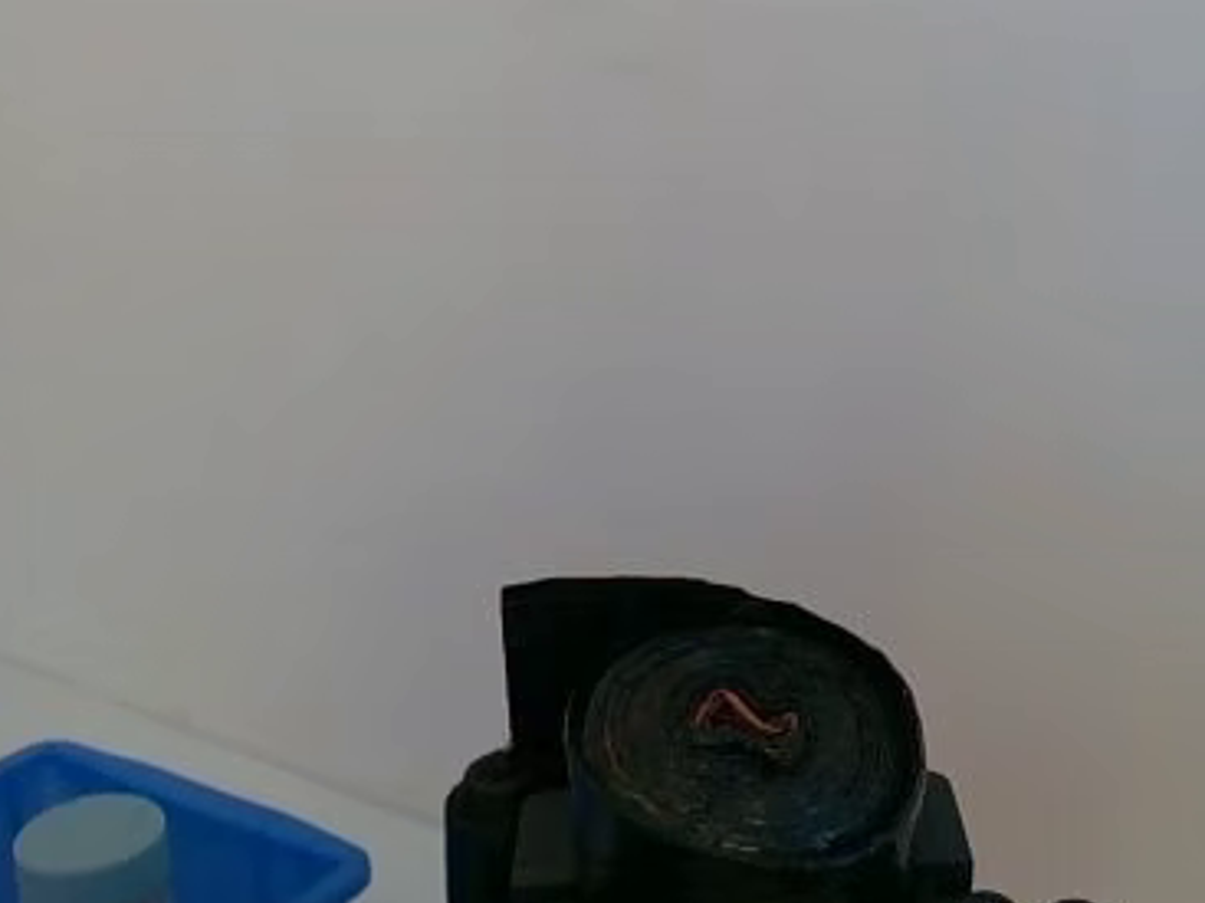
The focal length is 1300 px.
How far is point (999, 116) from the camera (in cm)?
41.2
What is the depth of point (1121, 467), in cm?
41.8
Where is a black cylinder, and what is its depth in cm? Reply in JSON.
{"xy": [746, 756], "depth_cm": 14.2}
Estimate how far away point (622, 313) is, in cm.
49.6
